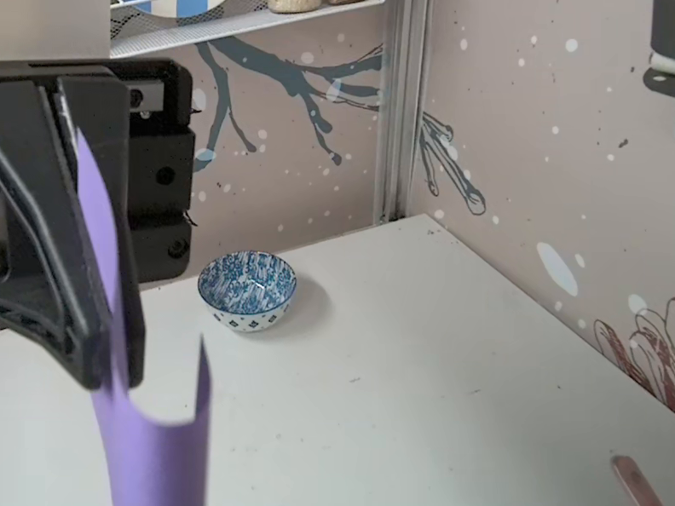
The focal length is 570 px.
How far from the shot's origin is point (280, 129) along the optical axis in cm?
83.4

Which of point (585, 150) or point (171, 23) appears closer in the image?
point (171, 23)

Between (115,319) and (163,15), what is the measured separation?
22.84 inches

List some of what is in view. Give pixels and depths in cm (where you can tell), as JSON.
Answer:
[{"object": "blue patterned bowl", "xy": [249, 290], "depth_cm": 75.1}, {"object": "paper", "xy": [155, 491]}]

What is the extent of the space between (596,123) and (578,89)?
3.7cm

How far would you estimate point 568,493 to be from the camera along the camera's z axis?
592 millimetres

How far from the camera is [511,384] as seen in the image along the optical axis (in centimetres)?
68.7

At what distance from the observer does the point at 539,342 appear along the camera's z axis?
0.741 metres

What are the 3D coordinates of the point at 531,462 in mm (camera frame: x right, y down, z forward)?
(161, 176, 613)

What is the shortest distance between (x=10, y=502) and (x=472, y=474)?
43.3 cm

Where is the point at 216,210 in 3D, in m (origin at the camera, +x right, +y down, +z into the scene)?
(-0.181, -0.059, 0.844)

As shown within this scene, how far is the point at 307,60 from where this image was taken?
2.637ft

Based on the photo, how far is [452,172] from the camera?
88.0 cm

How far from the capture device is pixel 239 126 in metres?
0.798

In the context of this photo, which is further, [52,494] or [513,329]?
[513,329]

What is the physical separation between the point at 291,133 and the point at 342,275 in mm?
204

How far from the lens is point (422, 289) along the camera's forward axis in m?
0.799

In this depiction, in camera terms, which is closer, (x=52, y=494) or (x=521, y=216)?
(x=52, y=494)
